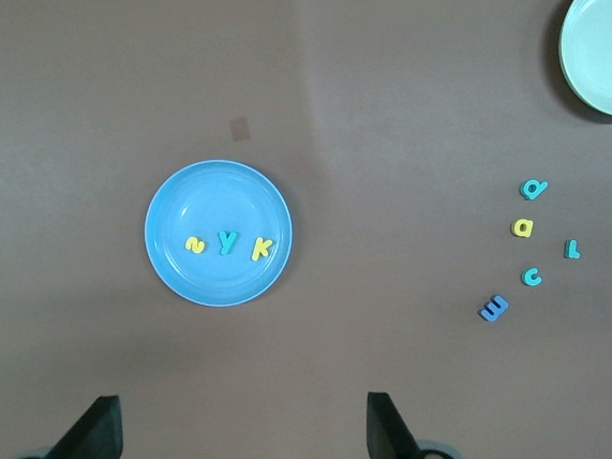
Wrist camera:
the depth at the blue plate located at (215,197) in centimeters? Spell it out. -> Fifty-seven centimetres
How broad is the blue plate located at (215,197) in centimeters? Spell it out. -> Twenty centimetres
